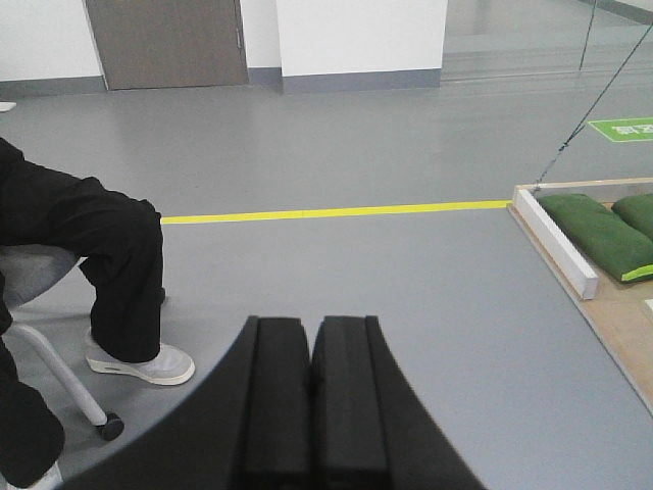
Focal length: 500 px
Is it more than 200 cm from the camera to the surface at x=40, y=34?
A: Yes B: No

A

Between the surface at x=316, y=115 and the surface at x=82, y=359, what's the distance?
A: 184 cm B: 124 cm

A

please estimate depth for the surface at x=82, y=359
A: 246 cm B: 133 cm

B

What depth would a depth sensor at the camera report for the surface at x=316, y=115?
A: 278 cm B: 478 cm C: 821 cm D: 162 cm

A

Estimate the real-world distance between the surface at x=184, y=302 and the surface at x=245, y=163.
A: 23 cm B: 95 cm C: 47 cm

B

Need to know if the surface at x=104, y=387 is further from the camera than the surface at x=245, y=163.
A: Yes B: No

B

